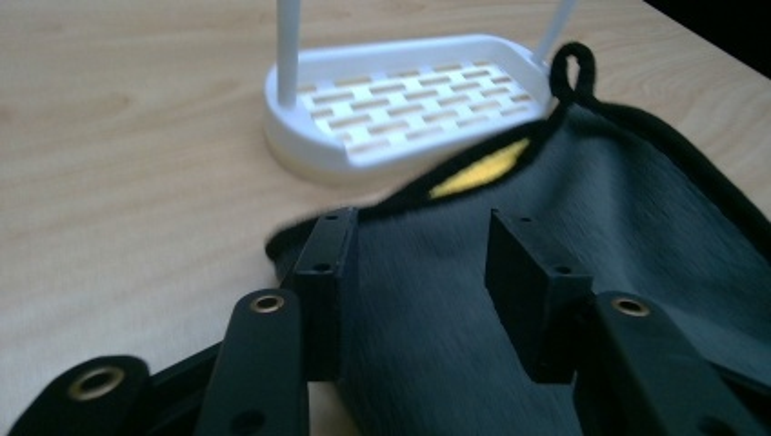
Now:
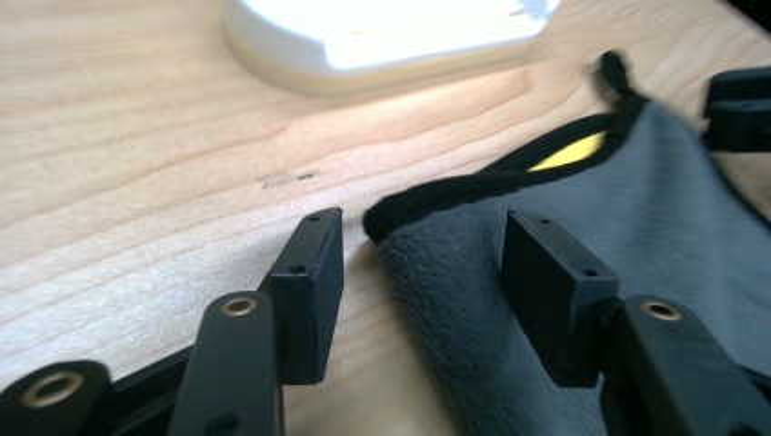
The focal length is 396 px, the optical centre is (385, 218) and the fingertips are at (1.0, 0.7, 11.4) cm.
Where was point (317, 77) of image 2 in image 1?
[340, 173]
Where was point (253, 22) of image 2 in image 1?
[287, 134]
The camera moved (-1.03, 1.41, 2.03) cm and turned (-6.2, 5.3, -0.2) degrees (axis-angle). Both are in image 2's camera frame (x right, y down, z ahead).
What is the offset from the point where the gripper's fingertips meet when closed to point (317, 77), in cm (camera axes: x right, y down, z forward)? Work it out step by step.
In image 1: (340, 173)
Lens distortion: small
Corrected for the turn = (340, 173) rotated by (6.2, -5.3, 0.2) degrees = (301, 128)
Disparity in y = 128 - 77 = 51 px
Pixels from centre = 128 - 218 = -90 px
Depth = (focal length * move down - pixels from centre * move ahead) / disparity = (396 * 1.41 - (-90) * 2.03) / 51 = (558.36 - (-182.7)) / 51 = 741.06 / 51 = 14.5 cm
Right of the camera = (x - centre x) * depth / focal length = (317 - 385) * 14.5 / 396 = -2.5 cm
Down from the camera = (y - centre y) * depth / focal length = (77 - 218) * 14.5 / 396 = -5.2 cm
From the fingertips = (right, down, depth) - fingertips = (-2.5, -5.2, 14.5) - (1.0, 0.7, 11.4) = (-3.5, -5.9, 3.1) cm
Between the fingers? no
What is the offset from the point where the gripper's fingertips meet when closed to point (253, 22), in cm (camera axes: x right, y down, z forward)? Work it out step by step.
In image 1: (287, 134)
Lens distortion: small
Corrected for the turn = (287, 134) rotated by (6.2, -5.3, 0.2) degrees = (244, 84)
Disparity in y = 84 - 22 = 62 px
Pixels from centre = 84 - 218 = -134 px
Depth = (focal length * move down - pixels from centre * move ahead) / disparity = (396 * 1.41 - (-134) * 2.03) / 62 = (558.36 - (-272.02)) / 62 = 830.38 / 62 = 13.4 cm
Right of the camera = (x - centre x) * depth / focal length = (253 - 385) * 13.4 / 396 = -4.5 cm
Down from the camera = (y - centre y) * depth / focal length = (22 - 218) * 13.4 / 396 = -6.6 cm
From the fingertips = (right, down, depth) - fingertips = (-4.5, -6.6, 13.4) - (1.0, 0.7, 11.4) = (-5.5, -7.3, 2.0) cm
Between the fingers? no
